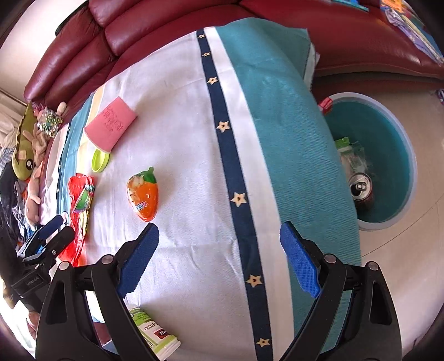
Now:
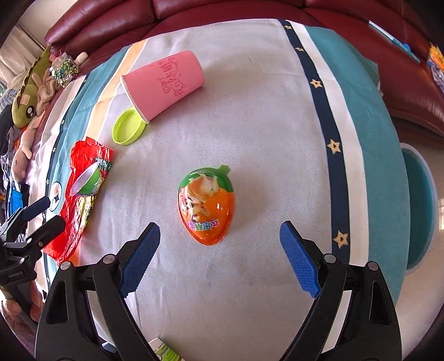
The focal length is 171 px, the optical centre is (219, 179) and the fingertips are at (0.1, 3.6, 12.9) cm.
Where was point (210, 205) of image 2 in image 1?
[140, 193]
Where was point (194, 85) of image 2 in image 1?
[129, 119]
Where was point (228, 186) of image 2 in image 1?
[152, 179]
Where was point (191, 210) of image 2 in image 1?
[130, 199]
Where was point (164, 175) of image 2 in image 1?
[122, 184]
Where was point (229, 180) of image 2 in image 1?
[153, 175]
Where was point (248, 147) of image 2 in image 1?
[163, 150]
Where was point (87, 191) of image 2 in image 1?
[82, 207]
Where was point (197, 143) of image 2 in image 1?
[136, 157]
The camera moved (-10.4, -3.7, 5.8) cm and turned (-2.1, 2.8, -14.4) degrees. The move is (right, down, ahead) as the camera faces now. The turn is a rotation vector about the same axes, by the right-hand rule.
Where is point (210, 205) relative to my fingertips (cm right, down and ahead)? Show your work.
Match in image 1: (140, 193)
Lens distortion: too large to triangulate
Estimated depth ≈ 13.5 cm
Right of the camera = (x − centre x) × depth ÷ focal length = (210 − 219) × 13.5 ÷ 171 = -0.7 cm
Down from the camera = (y − centre y) × depth ÷ focal length = (205 − 179) × 13.5 ÷ 171 = 2.1 cm
From the fingertips = (right, down, depth) − fingertips = (-0.7, 2.1, 13.5) − (0.1, 3.6, 12.9) = (-0.8, -1.5, 0.6) cm
Between the fingers? maybe
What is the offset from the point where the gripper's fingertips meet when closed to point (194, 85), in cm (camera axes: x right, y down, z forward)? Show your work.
Match in image 1: (129, 119)
Lens distortion: too large to triangulate
Estimated depth ≈ 17.5 cm
Right of the camera ≈ -2.9 cm
Down from the camera ≈ -10.9 cm
From the fingertips = (right, down, depth) − fingertips = (-2.9, -10.9, 17.5) − (0.1, 3.6, 12.9) = (-3.0, -14.5, 4.6) cm
Between the fingers? no
